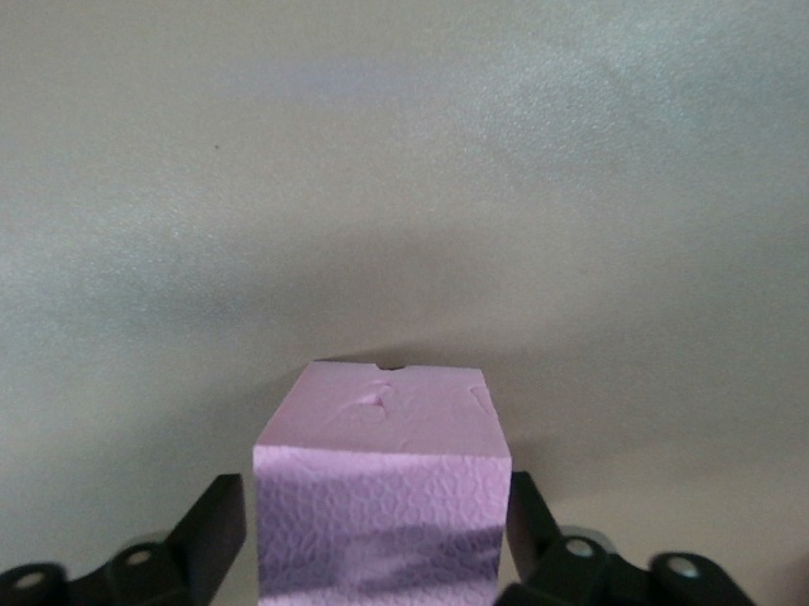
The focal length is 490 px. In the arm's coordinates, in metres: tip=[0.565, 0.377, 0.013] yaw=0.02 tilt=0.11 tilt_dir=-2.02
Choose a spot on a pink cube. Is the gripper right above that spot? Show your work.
Pink cube: pixel (382, 499)
Where the gripper would land: (375, 482)
Gap right in the picture ≈ 0.006 m
Gap up in the picture ≈ 0.025 m (as if seen from straight overhead; perspective puts the point's pixel below the landing spot)
Picture right, in the arm's axes = (cos(yaw), sin(yaw)) = (cos(0.02), sin(0.02)) = (1.000, 0.020)
Picture up, in the arm's axes = (-sin(yaw), cos(yaw)) = (-0.020, 1.000)
Move = gap right · picture right + gap up · picture up = 0.006 · (1.000, 0.020) + 0.025 · (-0.020, 1.000) = (0.005, 0.025) m
Target = tip + move = (0.565, 0.377) + (0.005, 0.025) = (0.570, 0.402) m
Distance to move = √(0.005² + 0.025²) = 0.025 m
Lined up (within 0.02 m)? 0.025 ≥ 0.02, so no
